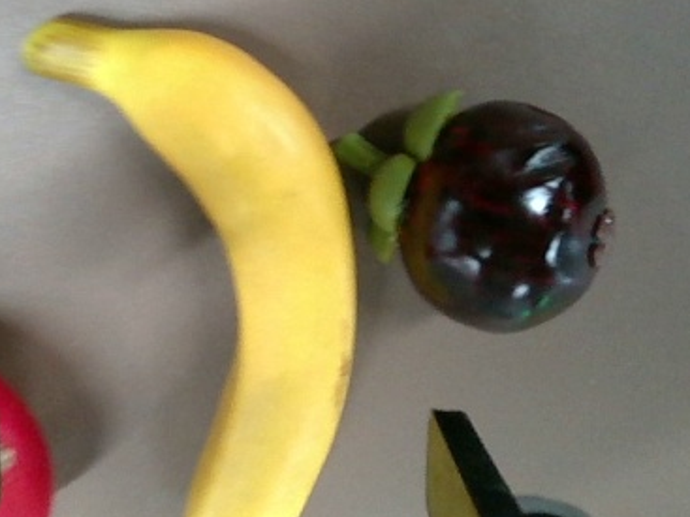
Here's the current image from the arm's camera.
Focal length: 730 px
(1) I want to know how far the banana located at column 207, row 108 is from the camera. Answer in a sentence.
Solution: The camera sees the banana located at column 207, row 108 at a depth of 19.0 centimetres.
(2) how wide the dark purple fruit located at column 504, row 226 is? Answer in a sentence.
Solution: The true width of the dark purple fruit located at column 504, row 226 is 5.1 centimetres.
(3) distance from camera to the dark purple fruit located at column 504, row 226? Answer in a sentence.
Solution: Relative to the camera, the dark purple fruit located at column 504, row 226 sits at a depth of 18.0 centimetres.
